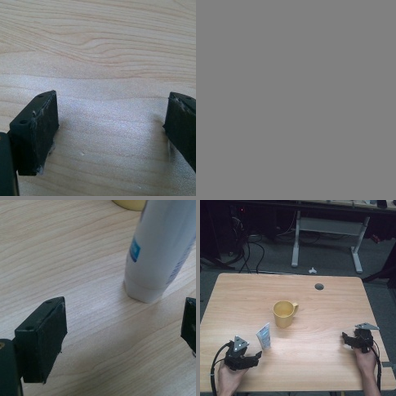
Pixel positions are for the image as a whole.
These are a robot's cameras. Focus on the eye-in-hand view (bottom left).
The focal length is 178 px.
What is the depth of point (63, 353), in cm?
12.7
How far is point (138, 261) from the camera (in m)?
0.11
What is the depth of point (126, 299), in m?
0.15
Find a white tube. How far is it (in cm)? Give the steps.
Location: (162, 249)
Edge pixels: (135, 229), (188, 256)
Size in pixels = sqrt((188 - 135)^2 + (256 - 229)^2) = 59 px
Real size: about 3.4 cm
Distance = focal length * real size / size in pixels = 178 * 3.4 / 59 = 10.3 cm
